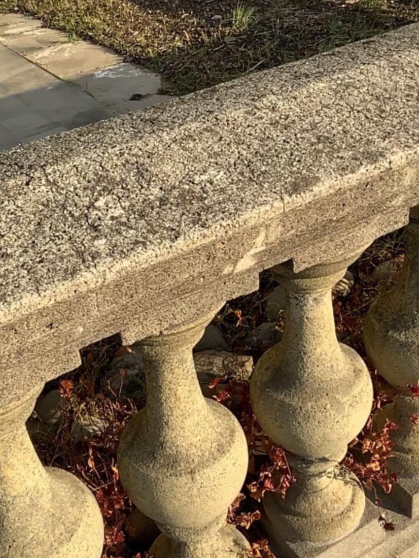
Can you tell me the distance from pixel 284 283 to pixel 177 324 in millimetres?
239

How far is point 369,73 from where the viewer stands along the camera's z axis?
3.48 ft

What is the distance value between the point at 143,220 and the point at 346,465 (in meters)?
0.78

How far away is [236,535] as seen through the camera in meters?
1.37

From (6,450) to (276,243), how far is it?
17.2 inches

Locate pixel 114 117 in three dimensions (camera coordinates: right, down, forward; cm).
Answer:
(-12, -21, 102)

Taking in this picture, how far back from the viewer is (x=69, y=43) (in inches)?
167

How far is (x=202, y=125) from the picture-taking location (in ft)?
3.14

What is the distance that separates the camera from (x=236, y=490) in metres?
1.23

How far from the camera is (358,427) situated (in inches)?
52.9

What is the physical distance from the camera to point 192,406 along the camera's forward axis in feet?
3.77

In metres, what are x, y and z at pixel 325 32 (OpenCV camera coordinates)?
(0.57, -1.22, 3.90)

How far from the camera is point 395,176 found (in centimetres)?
95

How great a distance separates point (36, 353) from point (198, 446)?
395 millimetres

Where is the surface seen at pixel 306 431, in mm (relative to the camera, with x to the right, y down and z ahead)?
(157, 248, 1270)

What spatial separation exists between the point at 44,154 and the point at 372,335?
0.74 meters

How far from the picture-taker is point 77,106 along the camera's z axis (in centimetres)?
344
